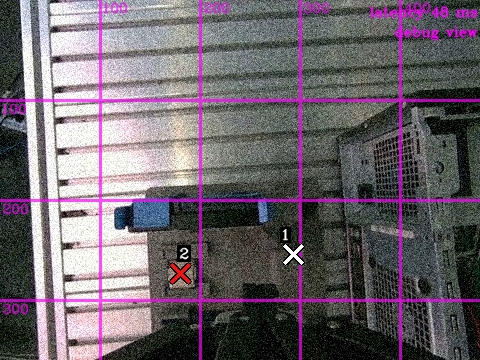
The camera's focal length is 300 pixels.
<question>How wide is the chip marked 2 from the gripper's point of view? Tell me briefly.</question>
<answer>roughly 0.035 m</answer>
